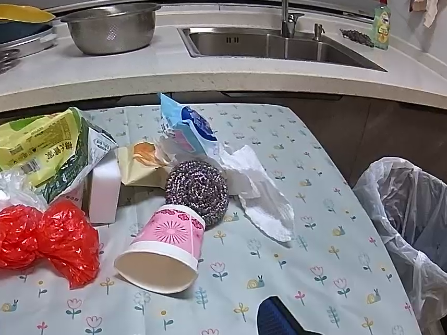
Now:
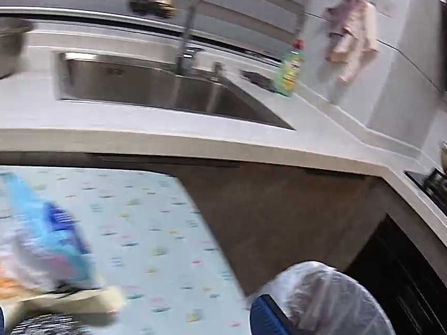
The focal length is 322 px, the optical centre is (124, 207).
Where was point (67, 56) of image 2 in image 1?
[190, 30]
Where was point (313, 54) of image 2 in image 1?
[399, 7]
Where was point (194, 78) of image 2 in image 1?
[300, 39]
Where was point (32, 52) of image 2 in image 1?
[161, 30]
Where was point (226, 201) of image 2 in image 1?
[336, 133]
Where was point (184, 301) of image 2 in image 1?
[298, 175]
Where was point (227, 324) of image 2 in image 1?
[331, 190]
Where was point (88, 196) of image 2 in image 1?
[224, 117]
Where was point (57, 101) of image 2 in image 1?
[190, 58]
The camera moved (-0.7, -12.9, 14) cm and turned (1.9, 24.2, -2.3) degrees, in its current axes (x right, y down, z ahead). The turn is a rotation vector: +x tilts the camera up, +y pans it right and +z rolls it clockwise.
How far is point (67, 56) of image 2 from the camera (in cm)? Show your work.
Same point in image 1: (190, 30)
Lens distortion: too large to triangulate
Estimated depth ≈ 85.1 cm
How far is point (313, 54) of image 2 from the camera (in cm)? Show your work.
Same point in image 1: (399, 7)
Lens distortion: too large to triangulate
Estimated depth ≈ 100.0 cm
